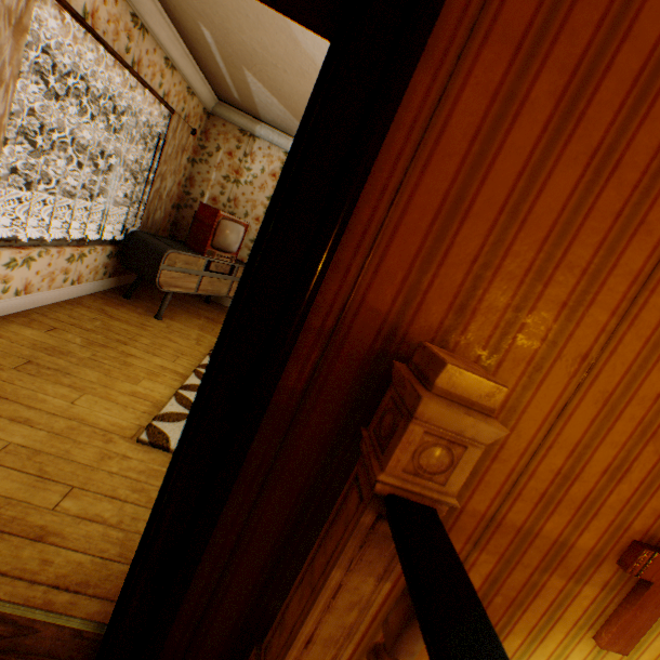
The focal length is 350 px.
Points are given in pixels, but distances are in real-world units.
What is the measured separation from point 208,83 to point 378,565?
6219 millimetres

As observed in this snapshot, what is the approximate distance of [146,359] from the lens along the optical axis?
11.5ft

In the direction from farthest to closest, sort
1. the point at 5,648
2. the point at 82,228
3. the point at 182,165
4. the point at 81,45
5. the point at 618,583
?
the point at 82,228 > the point at 182,165 > the point at 81,45 > the point at 618,583 > the point at 5,648

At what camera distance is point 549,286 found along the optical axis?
3.37 feet

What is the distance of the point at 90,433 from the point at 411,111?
260 cm

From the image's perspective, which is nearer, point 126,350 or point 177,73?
point 126,350

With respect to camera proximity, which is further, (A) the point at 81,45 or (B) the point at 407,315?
(A) the point at 81,45

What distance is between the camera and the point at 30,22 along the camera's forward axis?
2250mm

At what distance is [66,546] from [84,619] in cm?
36

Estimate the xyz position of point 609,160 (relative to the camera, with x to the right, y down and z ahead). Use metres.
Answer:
(0.76, -0.46, 0.95)

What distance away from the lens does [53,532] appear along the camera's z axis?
5.35 feet

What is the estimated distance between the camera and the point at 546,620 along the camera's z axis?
138cm

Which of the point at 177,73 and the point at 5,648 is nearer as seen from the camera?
the point at 5,648

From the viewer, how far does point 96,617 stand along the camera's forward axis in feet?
4.61

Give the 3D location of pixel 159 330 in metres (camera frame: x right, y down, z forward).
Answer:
(-2.11, 0.01, 4.29)

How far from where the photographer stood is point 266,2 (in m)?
0.95

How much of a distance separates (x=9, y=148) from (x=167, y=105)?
7.02 ft

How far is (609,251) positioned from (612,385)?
0.44 m

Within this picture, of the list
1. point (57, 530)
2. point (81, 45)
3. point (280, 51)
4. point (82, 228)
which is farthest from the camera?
point (82, 228)

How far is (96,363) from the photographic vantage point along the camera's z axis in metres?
3.08

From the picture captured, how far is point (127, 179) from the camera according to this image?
435 cm

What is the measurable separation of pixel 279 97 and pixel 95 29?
2049mm

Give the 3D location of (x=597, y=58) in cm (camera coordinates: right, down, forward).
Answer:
(68, -69, 89)
